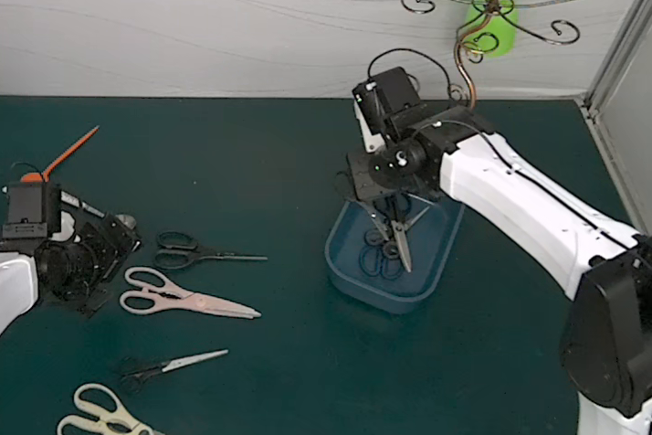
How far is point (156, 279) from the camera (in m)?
0.999
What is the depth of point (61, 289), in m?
0.799
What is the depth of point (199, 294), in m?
0.978
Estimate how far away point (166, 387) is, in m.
0.898
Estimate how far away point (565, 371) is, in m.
0.568
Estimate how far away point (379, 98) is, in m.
0.737
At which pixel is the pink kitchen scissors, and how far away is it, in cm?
(148, 291), 98.4 cm
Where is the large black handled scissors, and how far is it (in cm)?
(176, 251), 103.0 cm
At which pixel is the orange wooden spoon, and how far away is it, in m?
(73, 149), 1.159 m
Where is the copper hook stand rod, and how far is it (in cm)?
(482, 31), 95.3 cm
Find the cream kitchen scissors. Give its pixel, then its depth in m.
(105, 419), 0.862 m
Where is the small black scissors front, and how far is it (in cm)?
(134, 374), 90.5 cm
